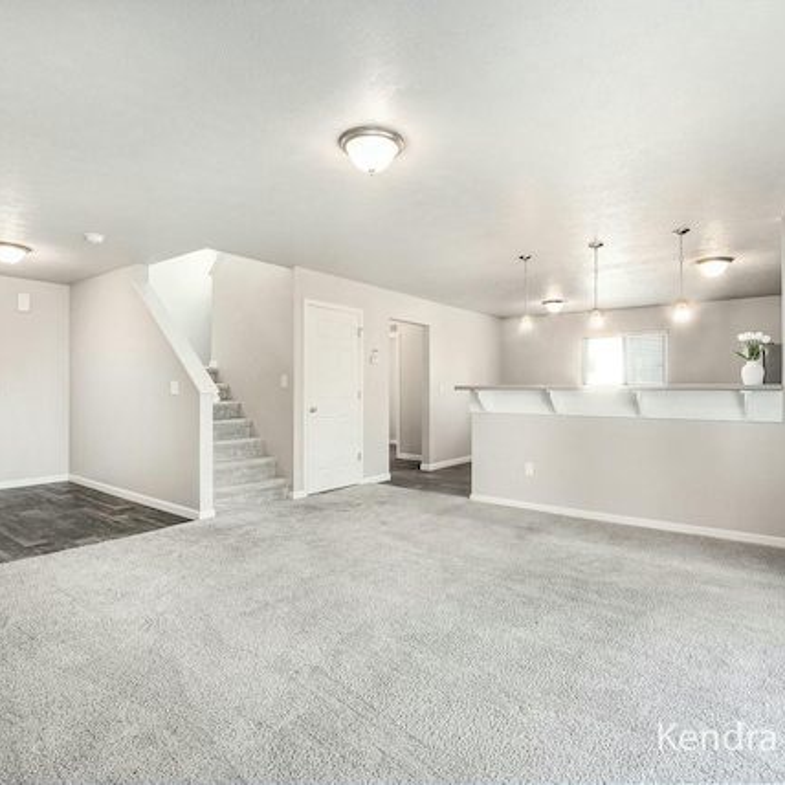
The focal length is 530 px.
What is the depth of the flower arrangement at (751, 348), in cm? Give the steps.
Edge pixels: (736, 339), (771, 339)
True size ≈ 26.6 cm
Apparent size = 771 − 736 = 35 px
Depth = focal length × true size / apparent size = 530 × 26.6 / 35 = 402.8 cm
